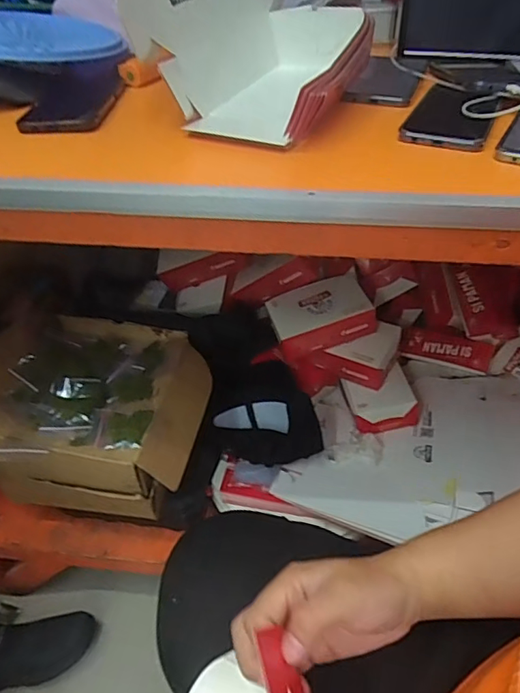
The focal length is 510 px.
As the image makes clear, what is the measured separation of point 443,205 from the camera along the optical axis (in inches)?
14.53

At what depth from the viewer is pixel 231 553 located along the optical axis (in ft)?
1.761

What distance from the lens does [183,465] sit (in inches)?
28.86

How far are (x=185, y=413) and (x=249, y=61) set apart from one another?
0.485 meters

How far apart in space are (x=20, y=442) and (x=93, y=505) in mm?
159

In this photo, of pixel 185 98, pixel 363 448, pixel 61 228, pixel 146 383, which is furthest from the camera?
pixel 363 448

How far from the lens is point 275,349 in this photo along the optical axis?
0.985 meters

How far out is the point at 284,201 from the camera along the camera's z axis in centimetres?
38.5

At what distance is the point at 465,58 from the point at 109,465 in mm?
718

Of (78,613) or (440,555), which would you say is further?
(78,613)

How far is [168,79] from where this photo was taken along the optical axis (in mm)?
462

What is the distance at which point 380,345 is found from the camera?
901 mm

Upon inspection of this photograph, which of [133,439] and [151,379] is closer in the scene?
[133,439]

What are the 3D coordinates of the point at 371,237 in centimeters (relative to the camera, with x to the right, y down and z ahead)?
(8.9, -8.6, 39.5)

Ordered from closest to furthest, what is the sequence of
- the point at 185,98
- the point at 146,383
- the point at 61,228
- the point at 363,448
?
the point at 61,228, the point at 185,98, the point at 146,383, the point at 363,448

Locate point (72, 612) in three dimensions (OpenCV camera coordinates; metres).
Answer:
(-0.338, 0.484, 0.947)

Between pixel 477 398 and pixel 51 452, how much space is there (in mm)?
746

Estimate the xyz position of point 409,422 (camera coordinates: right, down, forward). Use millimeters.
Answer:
(271, 137, 910)

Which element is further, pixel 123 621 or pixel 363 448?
pixel 123 621

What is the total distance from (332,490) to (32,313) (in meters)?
0.585

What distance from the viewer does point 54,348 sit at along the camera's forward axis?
2.739 feet

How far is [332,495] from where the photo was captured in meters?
0.838

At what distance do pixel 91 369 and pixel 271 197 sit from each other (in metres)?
0.539
